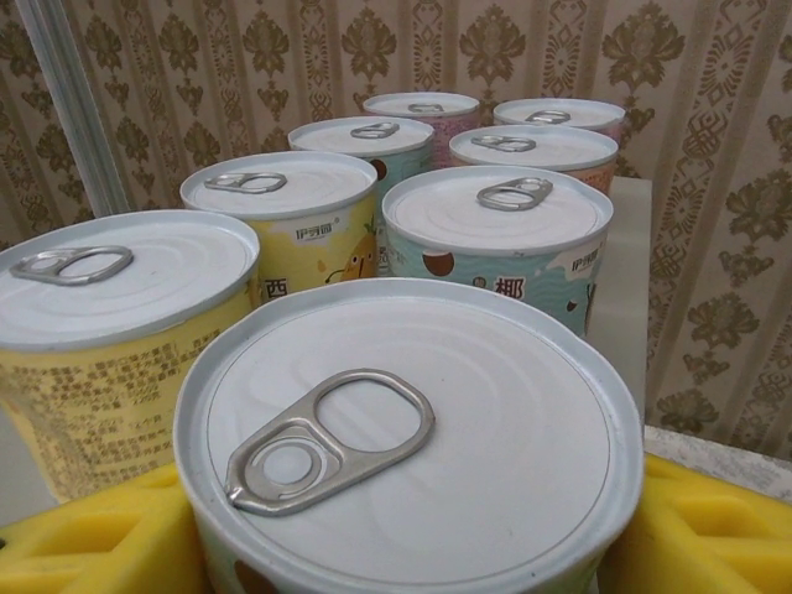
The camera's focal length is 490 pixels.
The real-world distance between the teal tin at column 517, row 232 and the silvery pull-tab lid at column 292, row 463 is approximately 99 mm.
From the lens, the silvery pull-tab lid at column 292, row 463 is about 67 mm away.
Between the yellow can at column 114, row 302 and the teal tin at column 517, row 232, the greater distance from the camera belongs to the teal tin.
